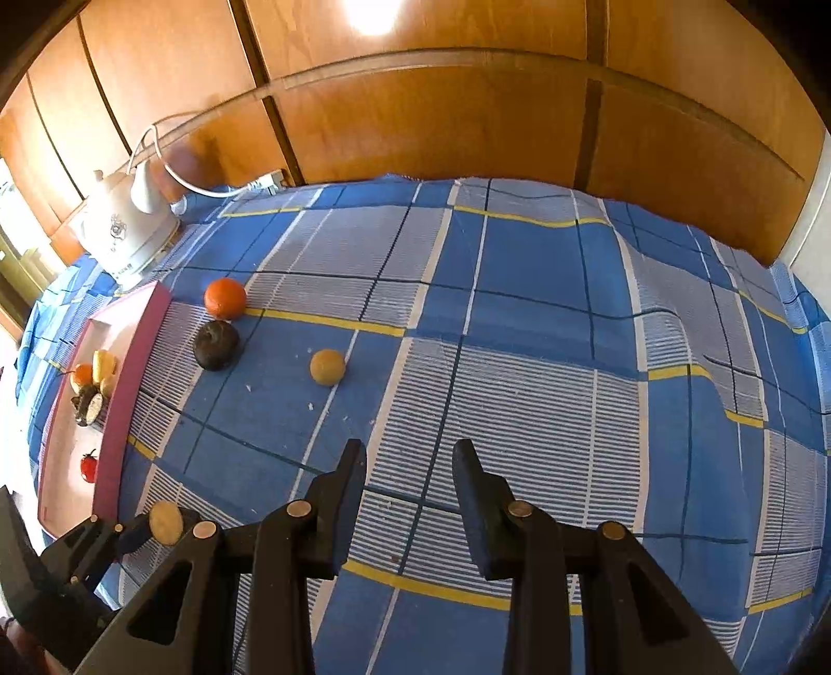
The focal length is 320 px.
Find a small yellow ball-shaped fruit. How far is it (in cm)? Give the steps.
Pixel: (327, 366)
Edge pixels: (327, 349), (327, 386)
Span in the image = 386 − 349 = 37 px
Physical span ≈ 2.5 cm
Depth = focal length × physical span / span in the image = 320 × 2.5 / 37 = 21.6 cm
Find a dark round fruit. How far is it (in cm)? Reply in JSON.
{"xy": [217, 338], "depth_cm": 22.5}
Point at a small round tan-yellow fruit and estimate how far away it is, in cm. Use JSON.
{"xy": [165, 516], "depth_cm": 14.8}
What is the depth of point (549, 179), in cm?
31.4
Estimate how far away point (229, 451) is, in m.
0.195
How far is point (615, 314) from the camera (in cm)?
20.9
